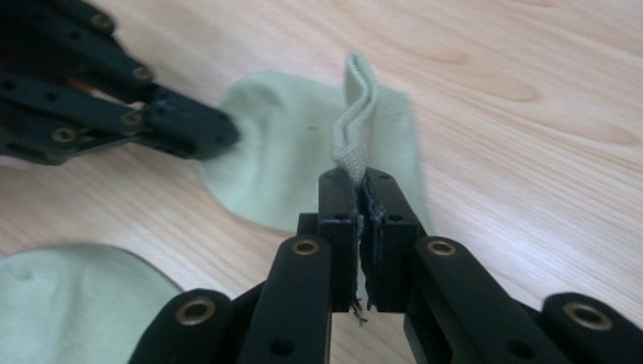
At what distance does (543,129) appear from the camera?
0.168m

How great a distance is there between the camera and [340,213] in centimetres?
8.0

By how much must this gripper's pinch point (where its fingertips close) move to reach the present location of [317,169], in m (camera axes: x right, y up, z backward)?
(-0.010, 0.013, -0.052)

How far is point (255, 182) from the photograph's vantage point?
0.163m

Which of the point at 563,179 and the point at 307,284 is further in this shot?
the point at 563,179

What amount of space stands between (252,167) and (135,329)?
0.088 metres

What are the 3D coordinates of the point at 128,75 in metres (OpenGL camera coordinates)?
(-0.078, 0.043, -0.133)

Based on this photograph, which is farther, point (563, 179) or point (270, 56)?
point (270, 56)

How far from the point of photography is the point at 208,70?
18.8 cm

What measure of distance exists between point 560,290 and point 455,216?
5.3 centimetres

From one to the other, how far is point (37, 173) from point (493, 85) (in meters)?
0.247

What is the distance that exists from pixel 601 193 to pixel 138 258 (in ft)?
0.729

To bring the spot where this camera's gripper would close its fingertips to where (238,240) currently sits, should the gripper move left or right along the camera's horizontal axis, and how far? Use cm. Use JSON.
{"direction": "left", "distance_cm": 4.8}

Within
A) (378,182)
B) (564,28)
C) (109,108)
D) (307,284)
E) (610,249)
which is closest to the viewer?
(307,284)

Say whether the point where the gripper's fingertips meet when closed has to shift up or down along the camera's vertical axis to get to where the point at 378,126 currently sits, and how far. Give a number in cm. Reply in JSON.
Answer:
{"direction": "up", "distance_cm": 3.5}

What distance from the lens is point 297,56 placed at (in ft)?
0.621

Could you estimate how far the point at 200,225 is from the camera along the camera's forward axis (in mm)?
159

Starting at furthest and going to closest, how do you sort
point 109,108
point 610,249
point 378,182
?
point 610,249
point 109,108
point 378,182

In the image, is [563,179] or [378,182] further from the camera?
[563,179]

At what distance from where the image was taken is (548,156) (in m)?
0.163

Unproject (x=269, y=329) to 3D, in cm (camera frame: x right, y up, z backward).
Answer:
(-0.8, -2.3, -5.1)

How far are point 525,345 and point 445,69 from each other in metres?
0.165

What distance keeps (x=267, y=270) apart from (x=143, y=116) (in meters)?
0.085

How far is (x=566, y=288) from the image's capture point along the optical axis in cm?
14.3

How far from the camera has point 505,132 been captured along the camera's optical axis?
16.8 centimetres

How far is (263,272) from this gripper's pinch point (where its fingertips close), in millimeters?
62

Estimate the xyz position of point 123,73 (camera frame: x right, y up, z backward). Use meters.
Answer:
(-0.079, 0.044, -0.132)
